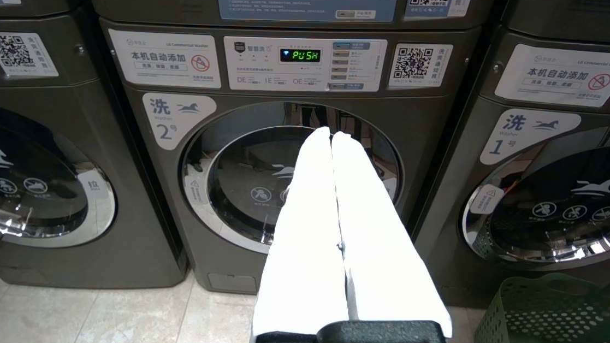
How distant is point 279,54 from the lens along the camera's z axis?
0.62 meters

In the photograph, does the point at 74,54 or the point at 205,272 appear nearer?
the point at 74,54

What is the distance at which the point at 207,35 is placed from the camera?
0.60 m

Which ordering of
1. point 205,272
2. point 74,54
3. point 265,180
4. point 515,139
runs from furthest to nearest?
point 205,272, point 265,180, point 515,139, point 74,54

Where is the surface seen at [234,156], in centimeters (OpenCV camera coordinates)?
(-16.5, -3.6, 83.1)

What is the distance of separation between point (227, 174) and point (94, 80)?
0.35 m

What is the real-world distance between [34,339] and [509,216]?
1504mm

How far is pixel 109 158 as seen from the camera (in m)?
0.84

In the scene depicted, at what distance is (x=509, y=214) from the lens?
915 millimetres

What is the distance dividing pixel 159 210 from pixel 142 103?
437mm

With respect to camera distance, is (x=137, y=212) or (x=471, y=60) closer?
(x=471, y=60)

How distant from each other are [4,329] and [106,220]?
0.63m

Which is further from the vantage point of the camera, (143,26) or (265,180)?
(265,180)

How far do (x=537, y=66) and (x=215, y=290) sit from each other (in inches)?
44.92

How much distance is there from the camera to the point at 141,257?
113.8 centimetres

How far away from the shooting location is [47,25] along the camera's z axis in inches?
23.98

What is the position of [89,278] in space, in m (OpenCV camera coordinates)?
(-0.742, 0.367, 1.216)

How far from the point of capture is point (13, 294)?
1.26 meters

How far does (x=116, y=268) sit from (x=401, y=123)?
3.372 ft

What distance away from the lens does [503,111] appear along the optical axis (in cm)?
70.0

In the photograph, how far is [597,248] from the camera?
37.80 inches

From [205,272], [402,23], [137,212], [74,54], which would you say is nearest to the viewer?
[402,23]

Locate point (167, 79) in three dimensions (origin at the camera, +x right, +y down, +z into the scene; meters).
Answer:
(-0.259, -0.174, 0.666)
